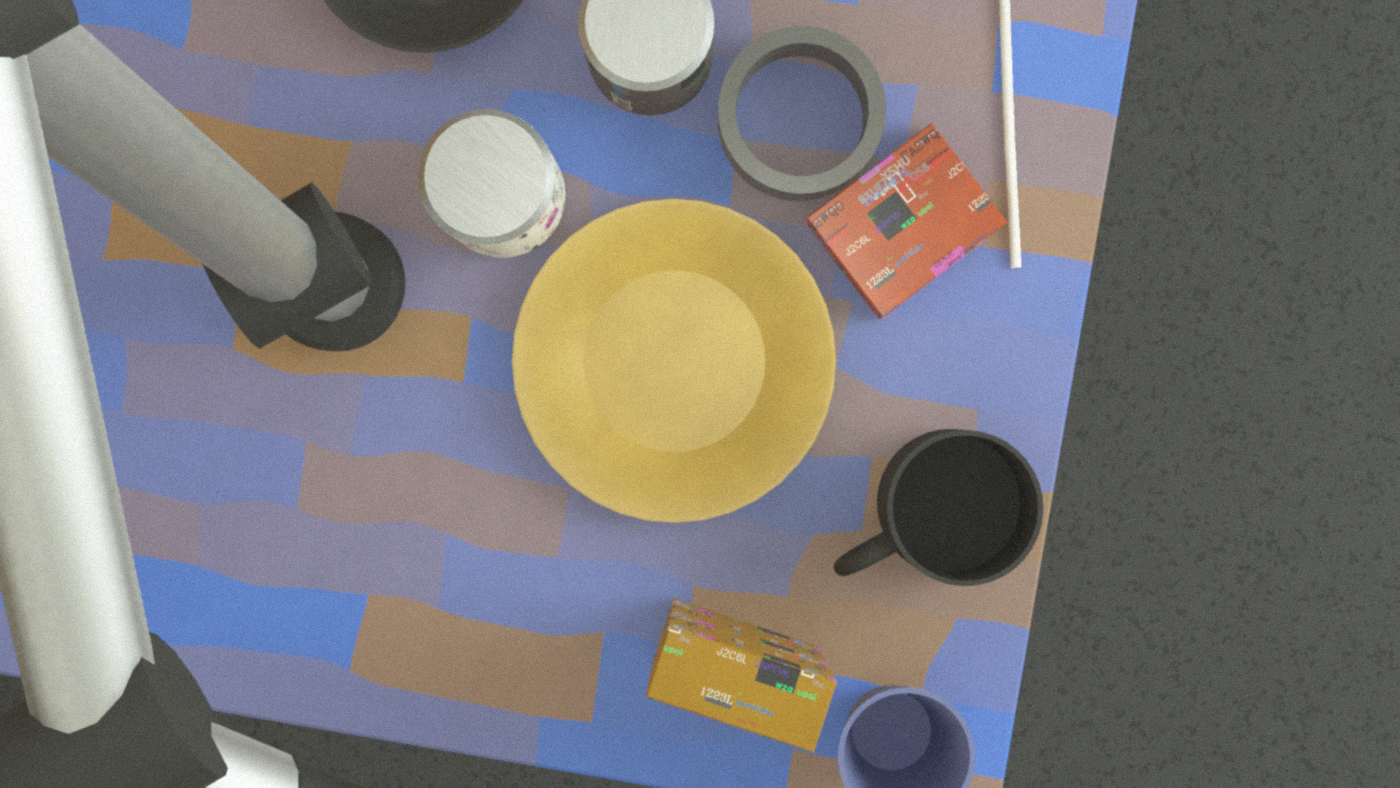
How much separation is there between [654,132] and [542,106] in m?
0.068

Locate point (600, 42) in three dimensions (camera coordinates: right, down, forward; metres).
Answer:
(-0.054, -0.190, 1.217)

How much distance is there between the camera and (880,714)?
51.97 inches

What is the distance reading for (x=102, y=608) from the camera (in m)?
0.785

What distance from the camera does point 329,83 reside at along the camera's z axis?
4.352ft

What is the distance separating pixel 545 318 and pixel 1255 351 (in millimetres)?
888

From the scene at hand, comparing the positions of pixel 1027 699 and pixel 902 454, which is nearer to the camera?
pixel 902 454

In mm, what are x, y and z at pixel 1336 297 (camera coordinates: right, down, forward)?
(562, -85, 1984)

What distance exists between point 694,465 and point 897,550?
0.135 meters

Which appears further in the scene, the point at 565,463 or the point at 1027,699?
the point at 1027,699

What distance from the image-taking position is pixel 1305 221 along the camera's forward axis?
198.4 centimetres

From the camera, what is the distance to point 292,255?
3.574 feet

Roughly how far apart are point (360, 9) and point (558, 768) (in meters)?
0.460

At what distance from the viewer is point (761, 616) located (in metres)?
1.324

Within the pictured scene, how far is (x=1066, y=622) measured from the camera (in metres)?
1.982

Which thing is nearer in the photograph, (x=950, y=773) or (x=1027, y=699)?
(x=950, y=773)

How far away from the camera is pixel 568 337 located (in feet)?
4.322
